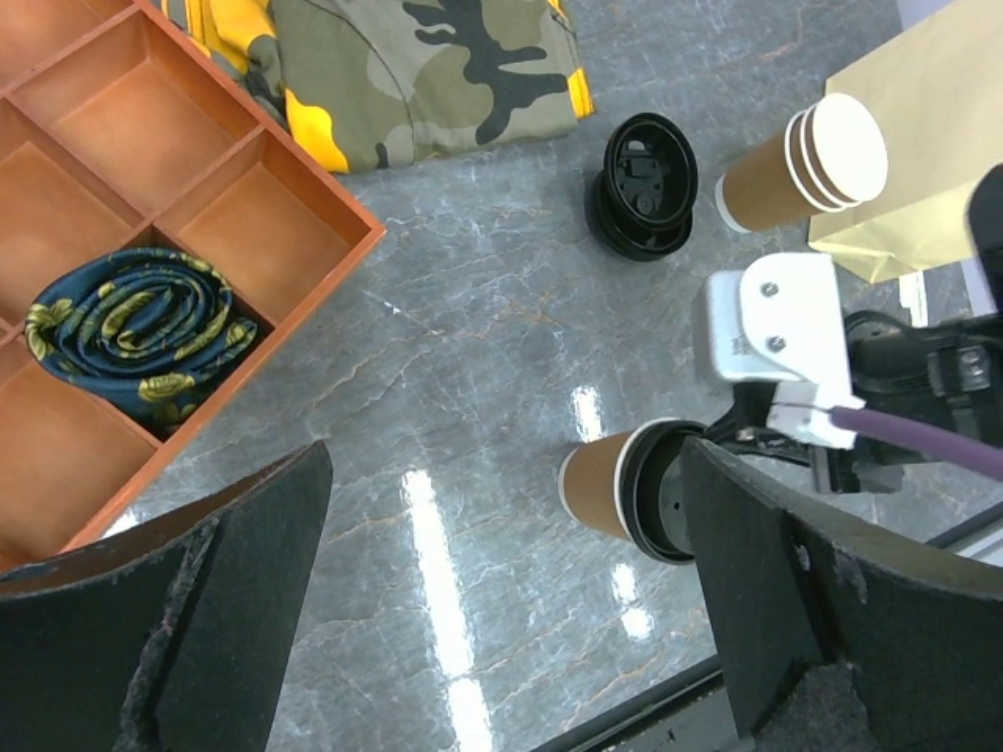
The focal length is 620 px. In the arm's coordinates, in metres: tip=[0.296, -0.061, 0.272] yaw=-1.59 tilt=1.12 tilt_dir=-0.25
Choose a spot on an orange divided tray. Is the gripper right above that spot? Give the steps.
Orange divided tray: pixel (133, 148)
Going straight down, the gripper lands at: (328, 480)
Gap right in the image ≈ -0.124 m
Gap up in the image ≈ 0.190 m
Image right, in the arm's axes = (cos(yaw), sin(yaw)) = (cos(-1.59), sin(-1.59)) = (-0.019, -1.000)
Image up, in the arm's axes = (-sin(yaw), cos(yaw)) = (1.000, -0.019)
Move = gap right × image right + gap up × image up = -0.124 × (-0.019, -1.000) + 0.190 × (1.000, -0.019) = (0.192, 0.120) m
New position = tip + move = (0.296, -0.061) + (0.192, 0.120) = (0.488, 0.059) m
Distance to move = √(0.192² + 0.120²) = 0.226 m
Lined up (within 0.02 m)? 0.226 ≥ 0.02, so no
